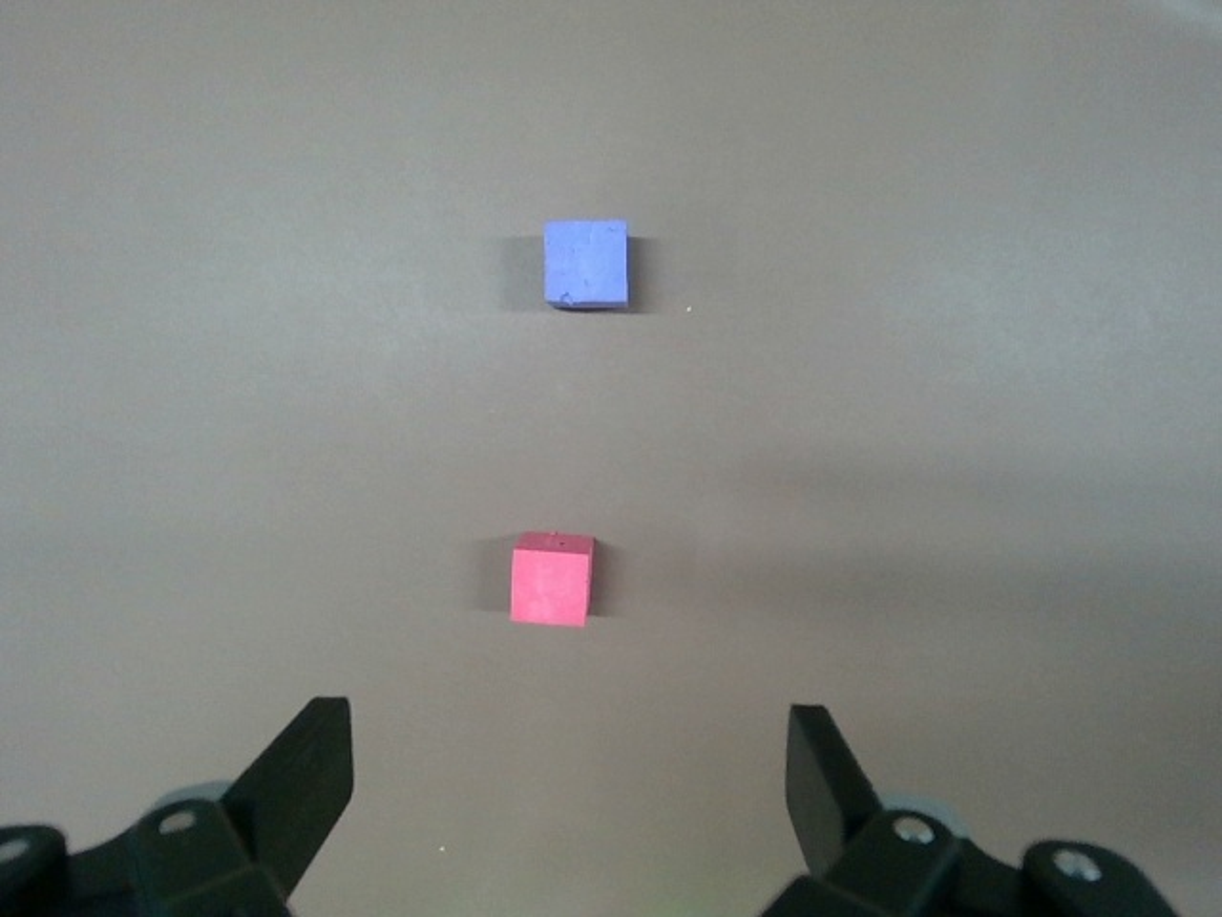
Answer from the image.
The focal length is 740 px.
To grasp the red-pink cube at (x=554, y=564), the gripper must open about 61 mm.
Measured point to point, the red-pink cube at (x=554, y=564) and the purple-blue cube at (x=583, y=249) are 240 mm apart.
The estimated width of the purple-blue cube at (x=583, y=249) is 61 mm.
